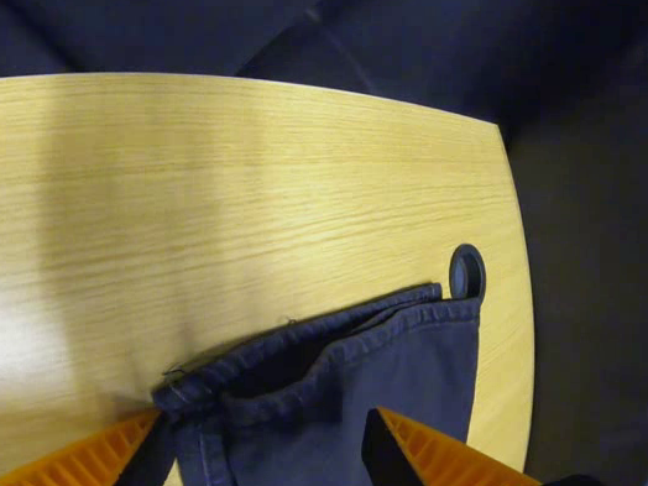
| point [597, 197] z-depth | 29cm. |
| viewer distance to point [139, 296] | 13cm. |
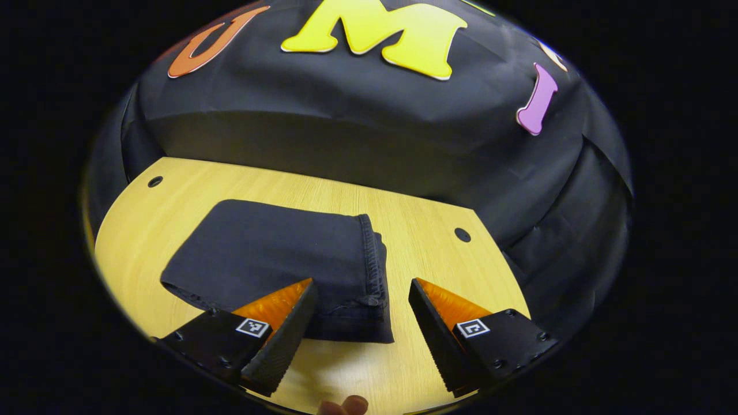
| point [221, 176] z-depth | 35cm. |
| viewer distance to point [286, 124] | 33cm. |
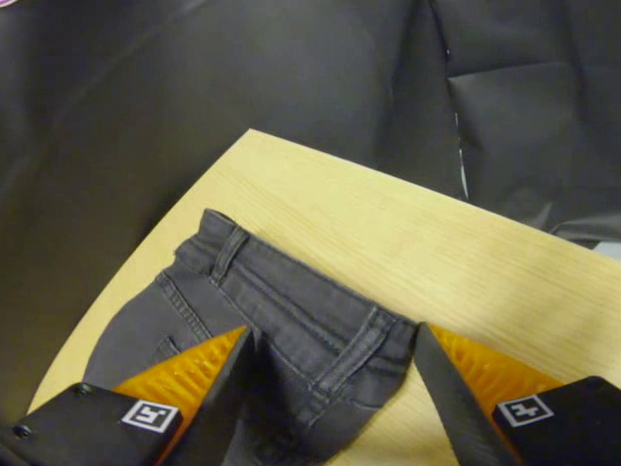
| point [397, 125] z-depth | 49cm. |
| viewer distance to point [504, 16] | 36cm. |
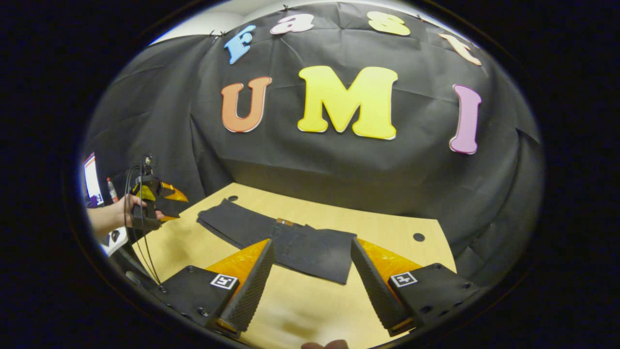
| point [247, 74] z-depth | 57cm. |
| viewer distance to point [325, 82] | 49cm. |
